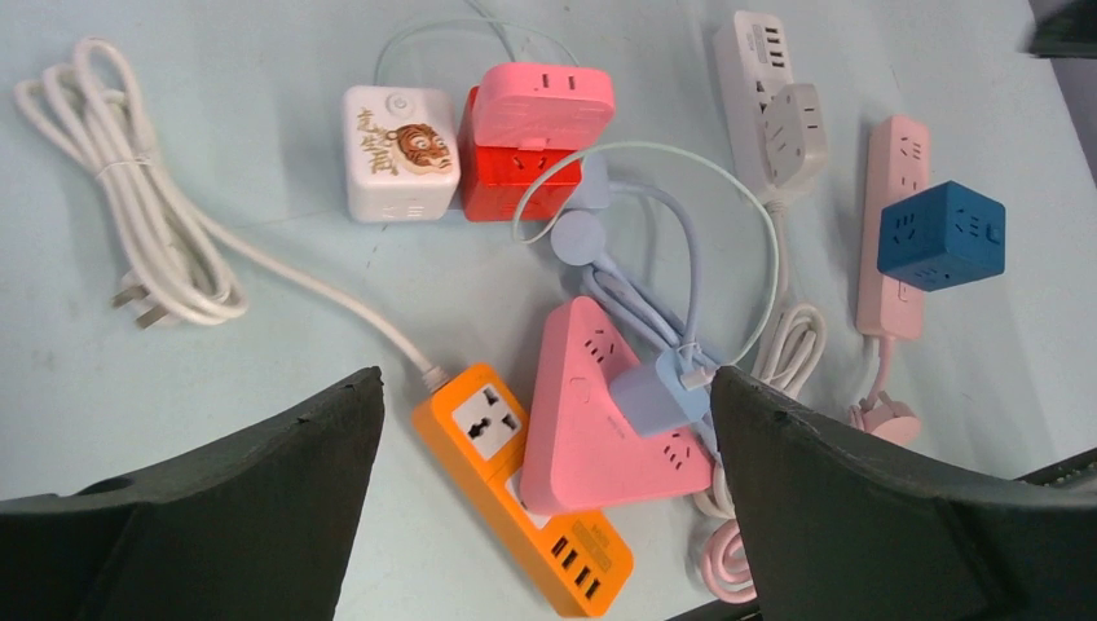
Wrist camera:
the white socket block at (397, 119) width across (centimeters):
5.6
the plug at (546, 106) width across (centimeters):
6.6
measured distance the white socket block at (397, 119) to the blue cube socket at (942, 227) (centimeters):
38.6
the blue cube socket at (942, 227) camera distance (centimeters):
40.5
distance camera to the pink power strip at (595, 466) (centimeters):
31.7
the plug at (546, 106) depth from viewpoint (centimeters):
26.1
